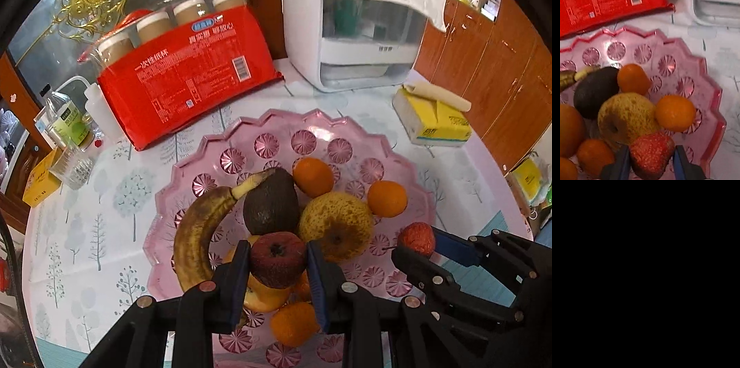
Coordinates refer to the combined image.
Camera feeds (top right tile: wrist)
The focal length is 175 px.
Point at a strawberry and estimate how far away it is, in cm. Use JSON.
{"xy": [652, 155], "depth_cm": 10.1}
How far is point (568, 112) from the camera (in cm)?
17.9
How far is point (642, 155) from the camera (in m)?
0.102
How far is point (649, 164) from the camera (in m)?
0.099
